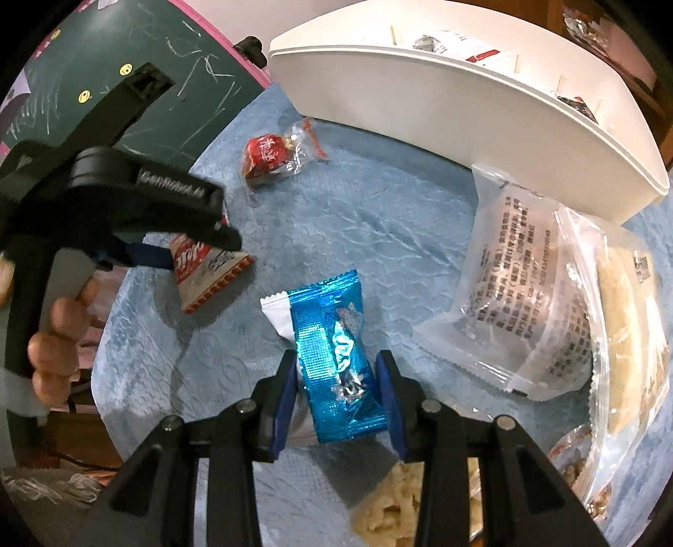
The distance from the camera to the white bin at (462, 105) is 10 cm.
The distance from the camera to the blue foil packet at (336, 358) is 11 cm.
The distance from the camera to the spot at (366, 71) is 12 cm.
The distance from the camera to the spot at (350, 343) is 12 cm.
